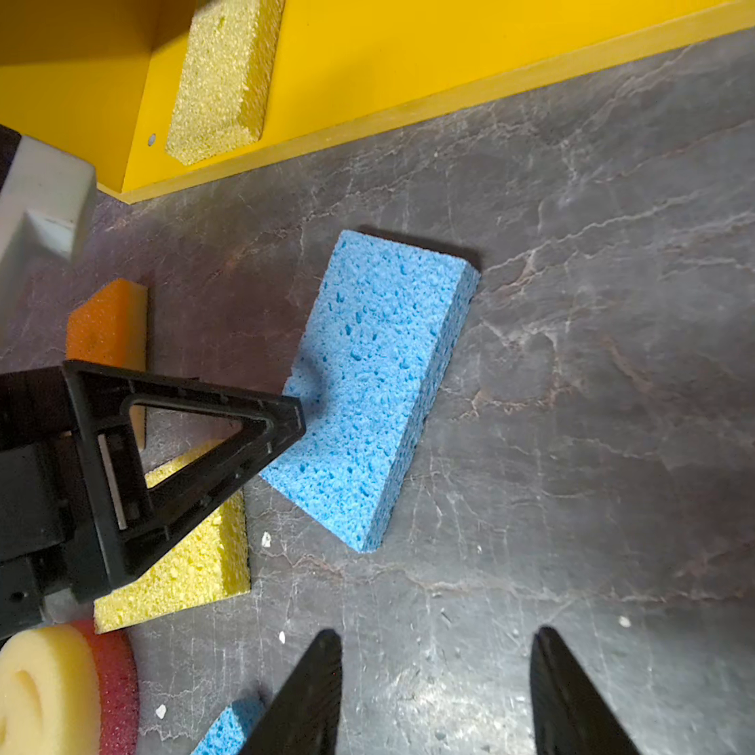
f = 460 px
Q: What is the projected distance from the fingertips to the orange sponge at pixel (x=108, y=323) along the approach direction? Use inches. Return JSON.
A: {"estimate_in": 9.4}
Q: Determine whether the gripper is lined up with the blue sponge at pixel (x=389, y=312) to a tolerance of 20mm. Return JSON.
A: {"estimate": false}
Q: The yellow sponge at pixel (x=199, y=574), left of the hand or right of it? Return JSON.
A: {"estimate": "left"}
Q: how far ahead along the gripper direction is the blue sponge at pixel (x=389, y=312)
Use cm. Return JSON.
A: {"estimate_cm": 13.1}
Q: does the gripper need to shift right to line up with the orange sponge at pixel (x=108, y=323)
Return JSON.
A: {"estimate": false}
